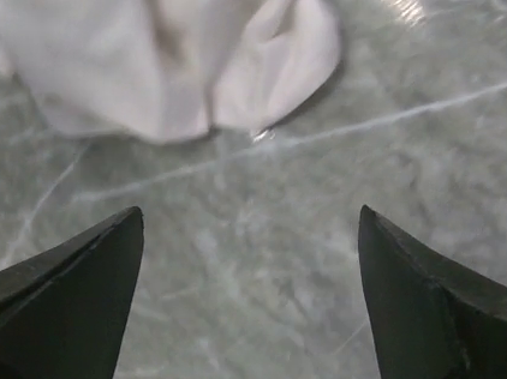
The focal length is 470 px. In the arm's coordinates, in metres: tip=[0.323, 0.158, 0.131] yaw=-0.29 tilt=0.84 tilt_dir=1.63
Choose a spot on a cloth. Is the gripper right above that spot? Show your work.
Cloth: pixel (157, 12)
Going straight down, the gripper lands at: (337, 173)
Offset right in the image ≈ -0.097 m
Offset up in the image ≈ 0.090 m
Image right, in the arm's axes = (cos(yaw), sin(yaw)) = (cos(-0.29), sin(-0.29)) = (0.958, -0.286)
Image up, in the arm's axes = (-sin(yaw), cos(yaw)) = (0.286, 0.958)
Move = offset right × image right + offset up × image up = -0.097 × (0.958, -0.286) + 0.090 × (0.286, 0.958) = (-0.067, 0.114) m
Target = tip + move = (0.323, 0.158) + (-0.067, 0.114) = (0.256, 0.272) m
Distance to move = √((-0.067)² + 0.114²) = 0.132 m
Lined up (within 0.02 m)? 0.132 ≥ 0.02, so no
